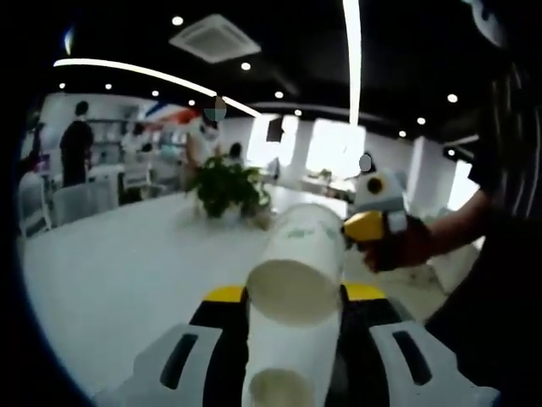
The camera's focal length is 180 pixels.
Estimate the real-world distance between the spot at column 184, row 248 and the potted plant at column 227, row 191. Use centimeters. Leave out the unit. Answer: 30.0
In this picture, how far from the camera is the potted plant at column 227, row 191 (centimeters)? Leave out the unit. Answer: 72.4
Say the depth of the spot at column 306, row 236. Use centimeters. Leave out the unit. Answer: 11.8
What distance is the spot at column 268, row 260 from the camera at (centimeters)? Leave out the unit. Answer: 9.8
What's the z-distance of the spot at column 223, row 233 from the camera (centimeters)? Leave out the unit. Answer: 72.3
